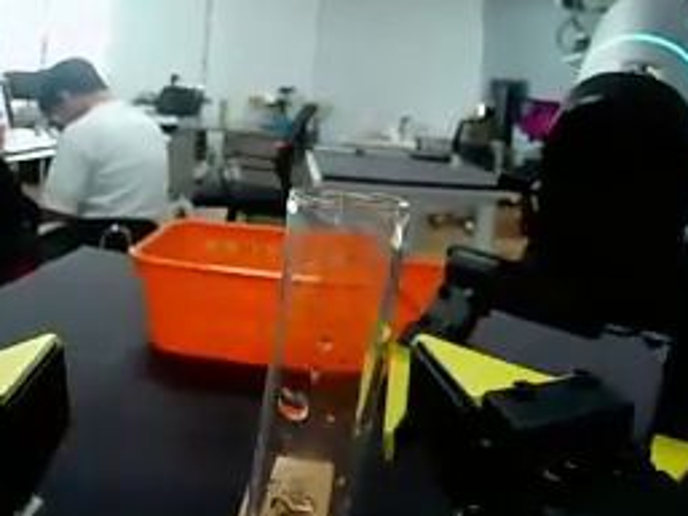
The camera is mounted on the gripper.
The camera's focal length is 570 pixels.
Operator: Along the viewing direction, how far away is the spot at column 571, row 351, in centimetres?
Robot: roughly 55.6 centimetres
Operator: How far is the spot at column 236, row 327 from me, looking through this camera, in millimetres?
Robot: roughly 459 millimetres
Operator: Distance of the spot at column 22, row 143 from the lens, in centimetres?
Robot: roughly 188.0 centimetres
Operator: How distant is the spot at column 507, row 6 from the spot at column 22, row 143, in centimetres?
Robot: roughly 457.3 centimetres
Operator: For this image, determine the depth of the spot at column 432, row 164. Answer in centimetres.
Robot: roughly 237.9 centimetres
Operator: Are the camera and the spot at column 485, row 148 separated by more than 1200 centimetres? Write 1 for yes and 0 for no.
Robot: 0
